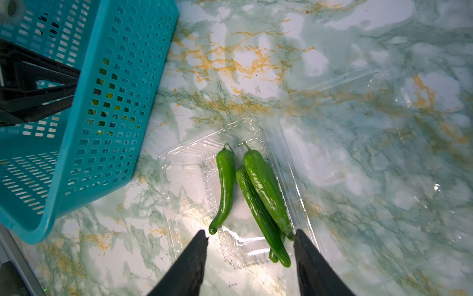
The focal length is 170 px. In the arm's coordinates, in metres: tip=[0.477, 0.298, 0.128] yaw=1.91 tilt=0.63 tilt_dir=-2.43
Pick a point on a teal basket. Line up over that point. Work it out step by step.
Teal basket: pixel (68, 156)
Going straight down, the gripper lands at: (265, 207)
Offset right in the picture ≈ -0.189 m
Offset up in the picture ≈ 0.048 m
Picture right, in the arm's axes = (cos(yaw), sin(yaw)) = (cos(1.91), sin(1.91)) = (-0.333, 0.943)
Picture up, in the arm's axes = (-sin(yaw), cos(yaw)) = (-0.943, -0.333)
Move = offset right * picture right + offset up * picture up = -0.189 * (-0.333, 0.943) + 0.048 * (-0.943, -0.333) = (0.018, -0.194) m
Target = tip + move = (0.477, 0.298) + (0.018, -0.194) = (0.495, 0.104) m
Length of the move = sqrt(0.018^2 + (-0.194)^2) = 0.195 m
Already lined up (within 0.02 m)? 0.195 >= 0.02, so no
